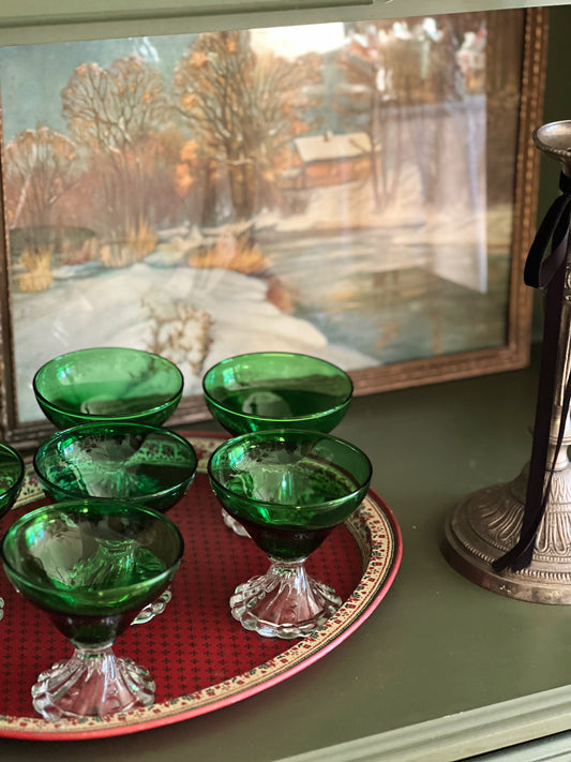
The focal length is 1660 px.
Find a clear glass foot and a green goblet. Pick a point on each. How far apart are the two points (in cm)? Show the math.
Clear glass foot: at (91, 686), depth ≈ 82.4 cm
Green goblet: at (287, 519), depth ≈ 85.7 cm
Gap across the image ≈ 12.6 cm
Depth gap = 85.7 - 82.4 = 3.3 cm
Straight-line distance = √(gap across the image² + depth gap²) = √(12.6² + 3.3²) = 13.0 cm
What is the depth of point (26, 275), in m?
0.982
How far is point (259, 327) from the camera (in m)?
1.057
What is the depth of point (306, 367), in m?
1.011
